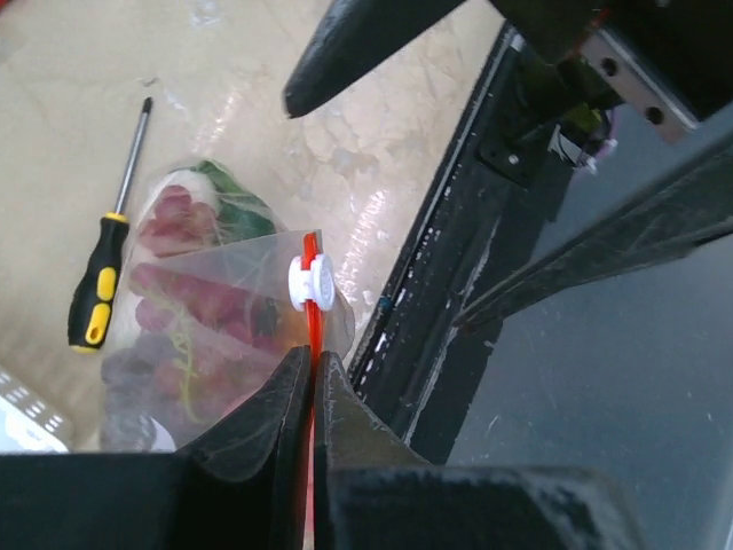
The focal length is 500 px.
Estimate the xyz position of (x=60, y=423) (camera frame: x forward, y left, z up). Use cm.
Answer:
(32.5, 21.0, -10.2)

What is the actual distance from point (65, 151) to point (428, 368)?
35.1cm

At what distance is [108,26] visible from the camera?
1.230 feet

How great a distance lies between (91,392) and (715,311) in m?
0.675

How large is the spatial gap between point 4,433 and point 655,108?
424mm

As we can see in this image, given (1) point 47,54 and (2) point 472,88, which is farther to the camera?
(2) point 472,88

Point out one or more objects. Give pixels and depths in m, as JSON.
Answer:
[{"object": "yellow-handled screwdriver", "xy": [103, 288], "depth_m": 0.342}]

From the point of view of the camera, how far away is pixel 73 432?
0.353 metres

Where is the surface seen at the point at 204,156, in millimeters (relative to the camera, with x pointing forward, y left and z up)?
(399, 133, 97)

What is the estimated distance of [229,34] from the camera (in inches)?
16.17

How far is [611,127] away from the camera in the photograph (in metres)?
0.551

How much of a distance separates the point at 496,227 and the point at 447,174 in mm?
72

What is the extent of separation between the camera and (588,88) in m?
0.422

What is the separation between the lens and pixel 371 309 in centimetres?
45.0

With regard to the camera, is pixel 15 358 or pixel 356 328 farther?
pixel 356 328

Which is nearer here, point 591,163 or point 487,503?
point 487,503

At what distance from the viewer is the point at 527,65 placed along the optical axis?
1.626ft

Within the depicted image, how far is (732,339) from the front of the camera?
2.035ft
